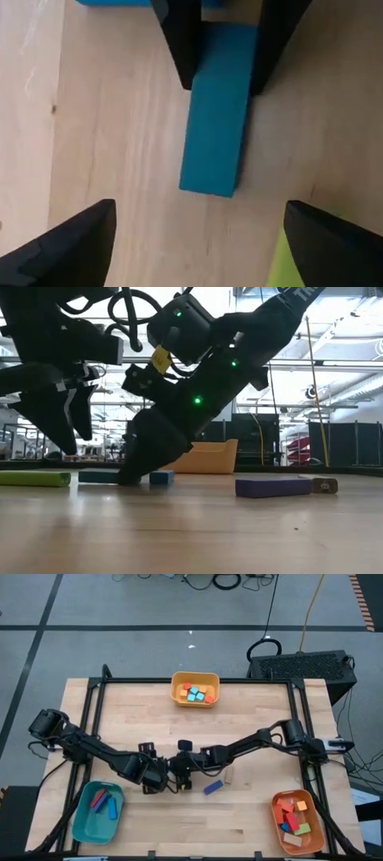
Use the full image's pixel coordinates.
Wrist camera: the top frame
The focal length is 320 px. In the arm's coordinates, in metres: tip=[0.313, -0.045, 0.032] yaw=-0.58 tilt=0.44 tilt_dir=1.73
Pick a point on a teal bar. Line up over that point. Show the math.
Teal bar: pixel (216, 131)
Going straight down, the gripper lands at: (220, 201)
Error right in the picture ≈ 0.000 m
Error up in the picture ≈ 0.032 m
Picture right, in the arm's axes = (cos(yaw), sin(yaw)) = (cos(-0.58), sin(-0.58)) = (0.836, -0.548)
Picture up, in the arm's axes = (-sin(yaw), cos(yaw)) = (0.548, 0.836)
Move = error right · picture right + error up · picture up = 0.000 · (0.836, -0.548) + 0.032 · (0.548, 0.836) = (0.018, 0.027) m
Goal = tip + move = (0.313, -0.045) + (0.018, 0.027) = (0.331, -0.018) m
Distance to move = √(0.018² + 0.027²) = 0.032 m
Already lined up (within 0.02 m)? 0.032 ≥ 0.02, so no
